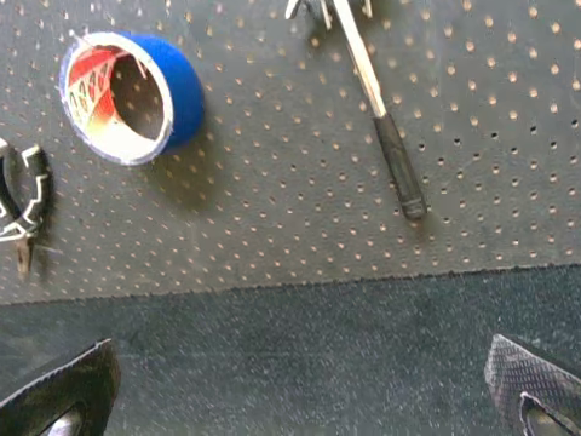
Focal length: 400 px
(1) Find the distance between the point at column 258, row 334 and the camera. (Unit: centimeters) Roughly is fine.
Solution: 35 cm.
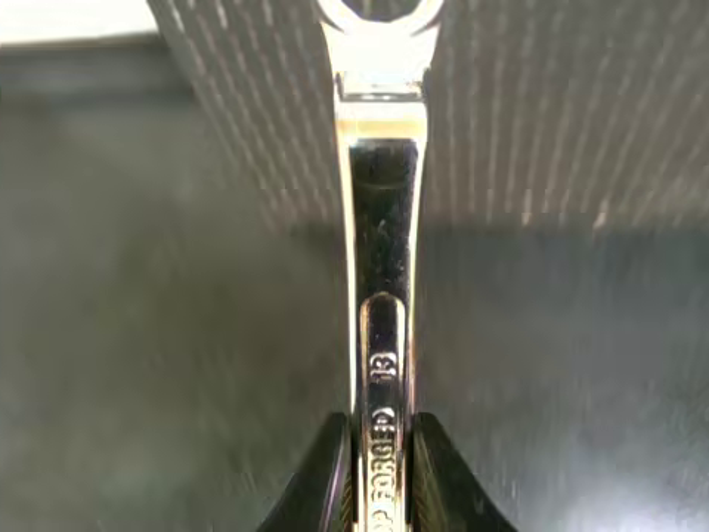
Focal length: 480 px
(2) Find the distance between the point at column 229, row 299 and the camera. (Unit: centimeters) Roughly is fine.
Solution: 34 cm.
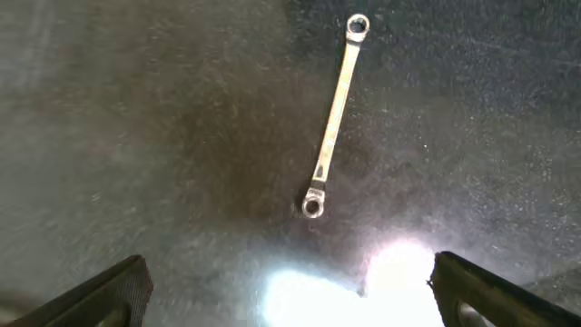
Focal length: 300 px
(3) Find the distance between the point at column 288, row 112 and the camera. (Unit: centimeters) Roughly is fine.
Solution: 29 cm.
